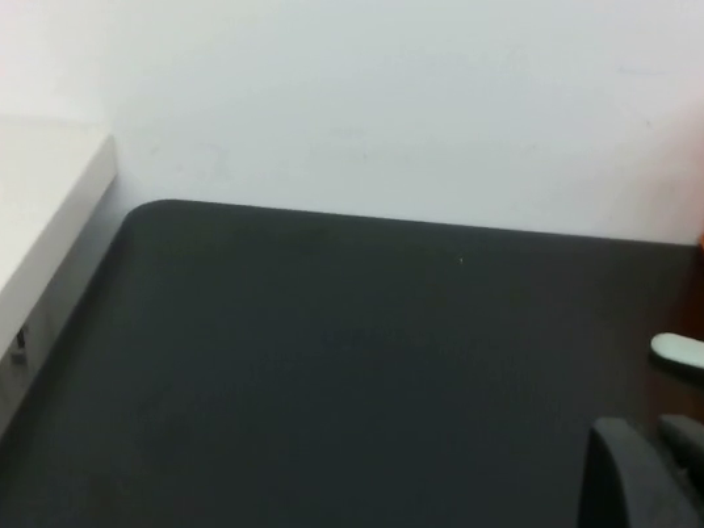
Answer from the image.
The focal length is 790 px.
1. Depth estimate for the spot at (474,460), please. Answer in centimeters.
Looks like 37.7 centimeters.
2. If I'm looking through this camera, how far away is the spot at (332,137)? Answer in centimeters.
Somewhere near 53.4 centimeters.
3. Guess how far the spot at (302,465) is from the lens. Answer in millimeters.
Around 366 millimeters.
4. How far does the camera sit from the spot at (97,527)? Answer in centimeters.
The spot at (97,527) sits about 33.2 centimeters away.
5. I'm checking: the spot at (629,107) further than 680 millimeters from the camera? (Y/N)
N
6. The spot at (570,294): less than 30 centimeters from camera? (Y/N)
N
